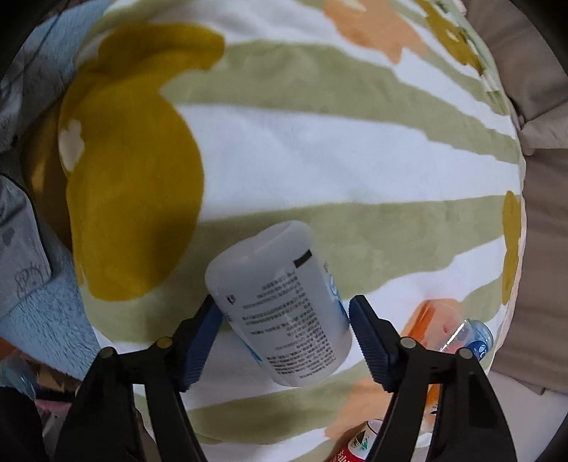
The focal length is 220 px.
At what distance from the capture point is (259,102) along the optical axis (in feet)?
0.305

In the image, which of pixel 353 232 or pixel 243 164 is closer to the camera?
pixel 243 164

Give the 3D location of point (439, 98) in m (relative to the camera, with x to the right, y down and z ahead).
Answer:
(0.148, -0.137, 0.139)

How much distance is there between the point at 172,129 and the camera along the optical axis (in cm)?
8.3

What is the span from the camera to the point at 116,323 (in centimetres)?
8.7

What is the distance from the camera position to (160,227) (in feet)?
0.289

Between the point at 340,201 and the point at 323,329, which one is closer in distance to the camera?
the point at 323,329

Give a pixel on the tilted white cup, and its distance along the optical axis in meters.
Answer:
(280, 302), 0.081 meters

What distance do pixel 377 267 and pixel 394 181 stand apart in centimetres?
5.5

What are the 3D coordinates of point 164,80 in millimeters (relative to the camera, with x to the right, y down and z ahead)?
(-63, -83, 78)

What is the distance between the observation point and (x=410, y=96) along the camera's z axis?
124 mm

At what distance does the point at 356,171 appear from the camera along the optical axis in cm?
11.3

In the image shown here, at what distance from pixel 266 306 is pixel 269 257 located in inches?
0.76

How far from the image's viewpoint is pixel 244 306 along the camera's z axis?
81 millimetres

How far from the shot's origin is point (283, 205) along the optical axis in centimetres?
10.2

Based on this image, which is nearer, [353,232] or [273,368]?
[273,368]

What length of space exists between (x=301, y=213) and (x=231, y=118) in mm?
58

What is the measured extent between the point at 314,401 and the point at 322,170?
15.5 cm
